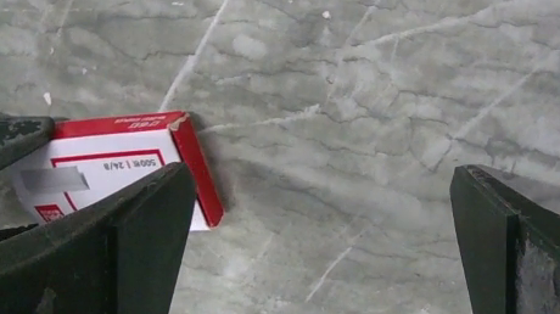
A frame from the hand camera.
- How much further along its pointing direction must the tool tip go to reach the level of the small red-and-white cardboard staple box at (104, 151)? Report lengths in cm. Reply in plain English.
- Close to 1.5 cm.
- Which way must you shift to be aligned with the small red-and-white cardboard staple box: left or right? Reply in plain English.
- Left, that's it.
